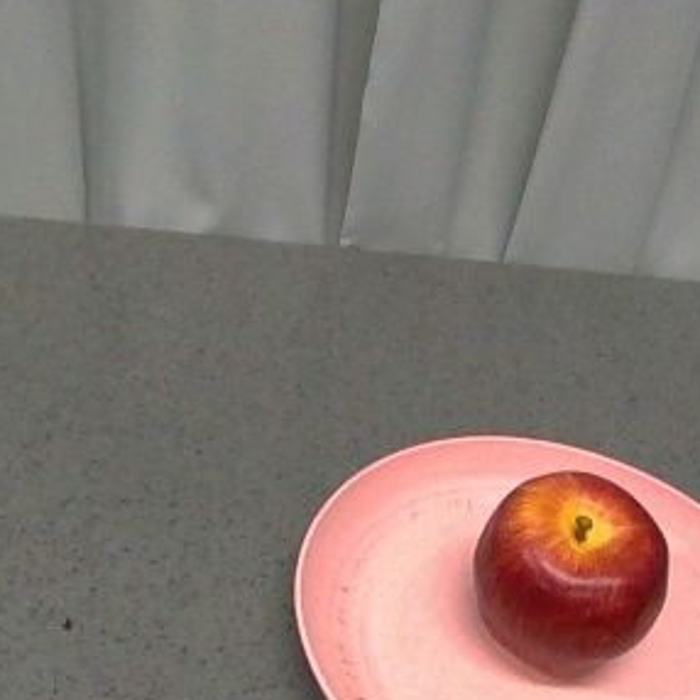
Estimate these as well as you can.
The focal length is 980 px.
Operator: How wide does the apple measure? Answer in centimetres. Return JSON.
Robot: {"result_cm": 8.2}
